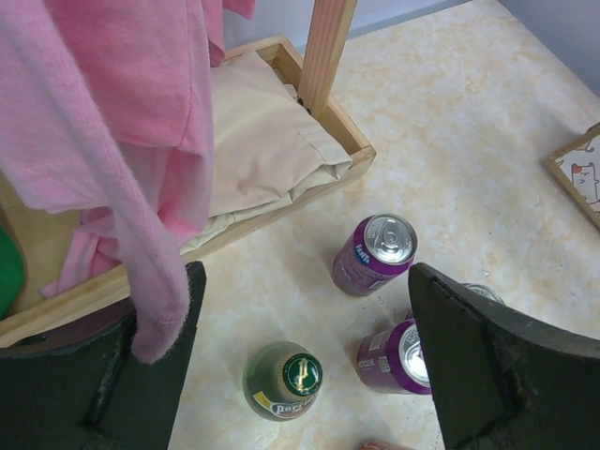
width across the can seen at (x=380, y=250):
6 centimetres
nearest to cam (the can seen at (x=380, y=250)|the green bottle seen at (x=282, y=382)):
The green bottle
